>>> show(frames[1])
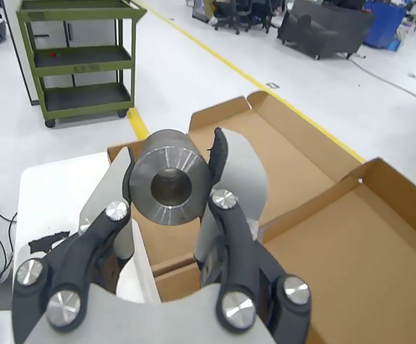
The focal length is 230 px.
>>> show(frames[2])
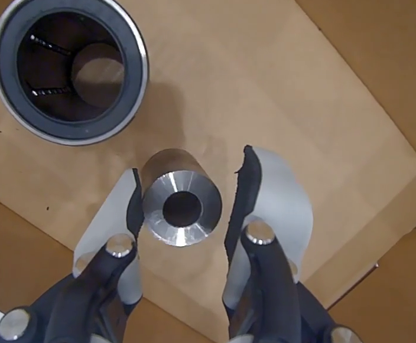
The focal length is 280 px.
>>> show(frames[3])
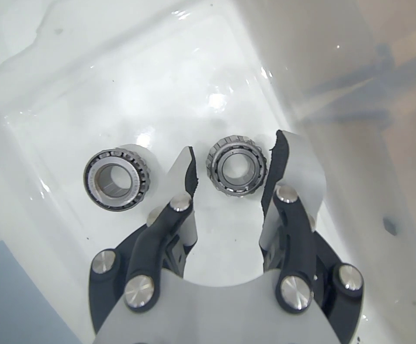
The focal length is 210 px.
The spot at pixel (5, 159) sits 0.14 m from the camera.
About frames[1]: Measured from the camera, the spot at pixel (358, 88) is 3.00 m away.
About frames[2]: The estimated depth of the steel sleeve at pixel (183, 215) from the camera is 0.12 m.
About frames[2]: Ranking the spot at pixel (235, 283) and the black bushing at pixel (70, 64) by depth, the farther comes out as the black bushing at pixel (70, 64).
